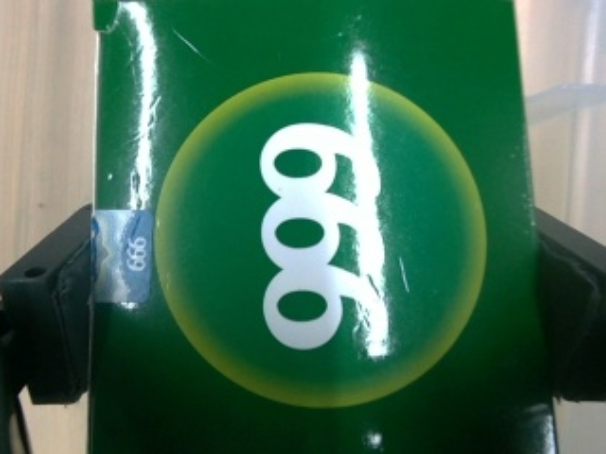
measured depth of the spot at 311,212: 7.4 centimeters
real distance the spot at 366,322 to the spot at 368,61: 4.7 centimeters
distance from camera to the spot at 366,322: 7.3 centimeters
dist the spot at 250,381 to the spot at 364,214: 3.6 centimeters
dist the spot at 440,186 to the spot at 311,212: 2.4 centimeters
